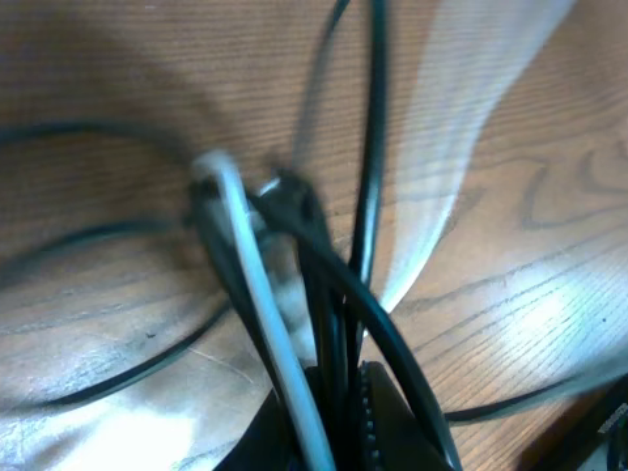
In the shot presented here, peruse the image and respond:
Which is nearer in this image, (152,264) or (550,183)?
(152,264)

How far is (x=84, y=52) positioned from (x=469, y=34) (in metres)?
0.24

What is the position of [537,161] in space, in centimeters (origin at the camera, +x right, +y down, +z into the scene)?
(17.6, -5.8, 32.5)

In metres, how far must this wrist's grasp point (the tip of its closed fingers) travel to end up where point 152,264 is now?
0.12

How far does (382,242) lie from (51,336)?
0.545ft

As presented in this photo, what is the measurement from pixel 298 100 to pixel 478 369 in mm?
210

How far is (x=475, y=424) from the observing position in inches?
11.01

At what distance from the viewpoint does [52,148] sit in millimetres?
171

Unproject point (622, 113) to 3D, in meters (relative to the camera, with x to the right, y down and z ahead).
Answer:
(0.304, -0.121, 0.399)

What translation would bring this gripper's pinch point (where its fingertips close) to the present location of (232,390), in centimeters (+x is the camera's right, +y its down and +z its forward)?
(-4.2, 3.9, 10.6)

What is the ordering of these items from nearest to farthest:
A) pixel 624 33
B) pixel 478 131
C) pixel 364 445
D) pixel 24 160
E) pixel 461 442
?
pixel 364 445 < pixel 24 160 < pixel 461 442 < pixel 478 131 < pixel 624 33

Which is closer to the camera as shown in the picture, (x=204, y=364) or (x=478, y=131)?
(x=204, y=364)

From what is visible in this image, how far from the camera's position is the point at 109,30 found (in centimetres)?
18.3

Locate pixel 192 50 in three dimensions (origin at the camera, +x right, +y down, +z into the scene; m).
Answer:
(-0.056, -0.086, 0.199)

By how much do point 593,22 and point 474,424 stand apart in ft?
1.23

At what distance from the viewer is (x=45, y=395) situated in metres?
0.17

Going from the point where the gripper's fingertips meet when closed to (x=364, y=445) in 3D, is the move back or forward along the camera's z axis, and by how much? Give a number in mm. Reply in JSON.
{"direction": "back", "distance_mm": 30}

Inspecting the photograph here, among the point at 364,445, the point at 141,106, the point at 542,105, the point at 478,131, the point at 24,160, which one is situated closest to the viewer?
the point at 364,445

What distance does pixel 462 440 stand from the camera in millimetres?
272

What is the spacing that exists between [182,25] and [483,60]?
212 mm

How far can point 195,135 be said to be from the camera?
198 mm

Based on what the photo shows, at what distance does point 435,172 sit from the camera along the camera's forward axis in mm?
270

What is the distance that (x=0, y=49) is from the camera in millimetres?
164

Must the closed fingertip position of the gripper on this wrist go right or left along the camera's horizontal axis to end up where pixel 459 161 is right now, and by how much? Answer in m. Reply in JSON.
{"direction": "right", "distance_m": 0.095}

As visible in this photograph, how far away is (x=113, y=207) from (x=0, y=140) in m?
0.04

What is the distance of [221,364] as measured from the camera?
0.20m

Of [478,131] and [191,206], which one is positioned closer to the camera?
[191,206]
